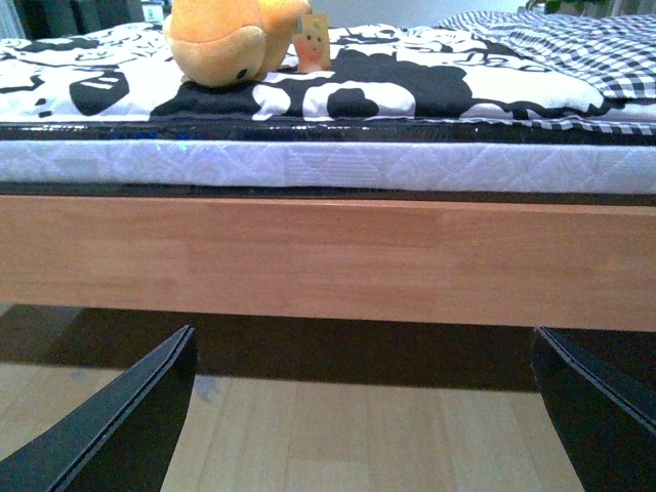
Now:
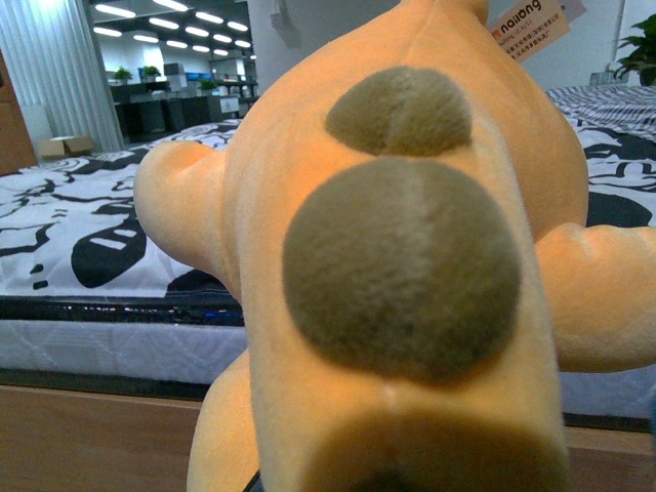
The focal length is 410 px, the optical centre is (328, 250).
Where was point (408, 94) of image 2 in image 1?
out of view
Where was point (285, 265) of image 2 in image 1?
out of view
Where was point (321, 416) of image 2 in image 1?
moved
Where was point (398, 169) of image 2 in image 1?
out of view
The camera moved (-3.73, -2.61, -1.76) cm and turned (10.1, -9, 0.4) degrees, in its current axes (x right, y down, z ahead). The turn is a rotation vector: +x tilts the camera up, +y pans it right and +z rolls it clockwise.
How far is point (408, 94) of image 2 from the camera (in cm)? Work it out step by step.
In image 1: out of view, so can't triangulate
Depth: about 5.6 cm
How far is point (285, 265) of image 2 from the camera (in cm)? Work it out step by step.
In image 1: out of view, so can't triangulate
Depth: about 5.5 cm
